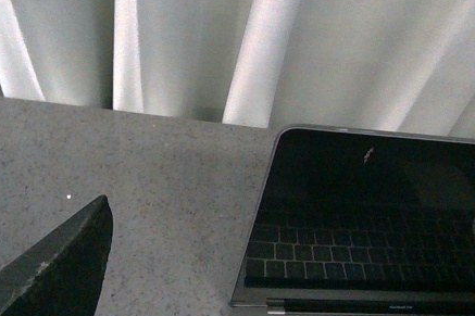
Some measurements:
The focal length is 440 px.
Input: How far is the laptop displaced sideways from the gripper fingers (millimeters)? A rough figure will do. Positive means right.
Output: 57
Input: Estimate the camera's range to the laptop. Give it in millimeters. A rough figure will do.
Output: 361
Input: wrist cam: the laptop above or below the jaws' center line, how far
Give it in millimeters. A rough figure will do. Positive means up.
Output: -244
